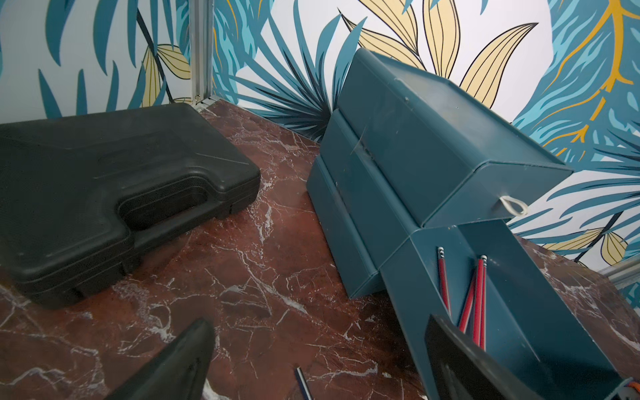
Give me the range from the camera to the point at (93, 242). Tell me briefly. Roughly 7.4 in.
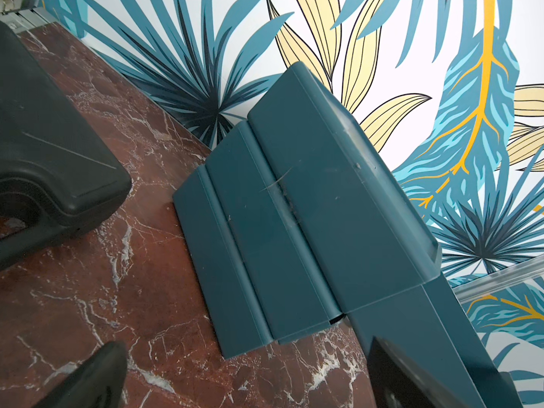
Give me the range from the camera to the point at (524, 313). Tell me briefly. Roughly 30.0 in.
